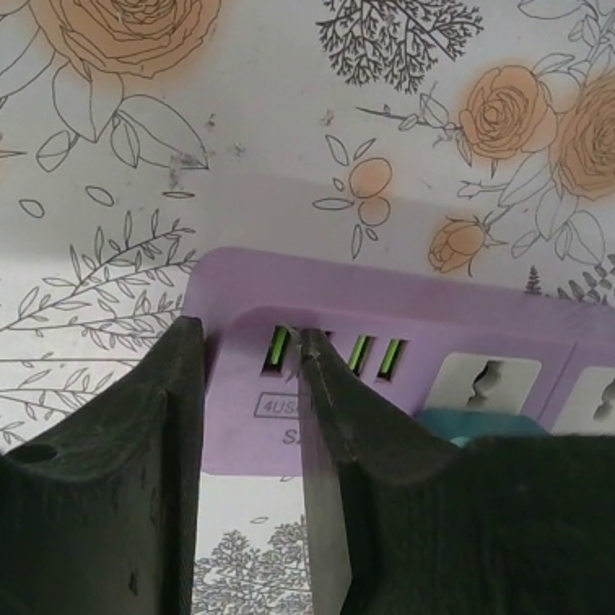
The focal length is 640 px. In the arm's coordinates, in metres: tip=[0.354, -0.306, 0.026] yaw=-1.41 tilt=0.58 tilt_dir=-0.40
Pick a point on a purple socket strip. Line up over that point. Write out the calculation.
Purple socket strip: pixel (571, 366)
Spot straight below the gripper: (248, 335)
Error right in the image ~ 0.089 m
Error up in the image ~ -0.020 m
Image right, in the arm's axes = (cos(yaw), sin(yaw)) = (cos(-1.41), sin(-1.41)) = (0.160, -0.987)
Image up, in the arm's axes = (-sin(yaw), cos(yaw)) = (0.987, 0.160)
Move = error right * image right + error up * image up = 0.089 * (0.160, -0.987) + (-0.020) * (0.987, 0.160) = (-0.006, -0.091) m
Target = tip + move = (0.354, -0.306) + (-0.006, -0.091) = (0.348, -0.397) m
Distance to move = sqrt((-0.006)**2 + (-0.091)**2) = 0.091 m
Lined up before the move (within 0.02 m)? 0.091 >= 0.02, so no
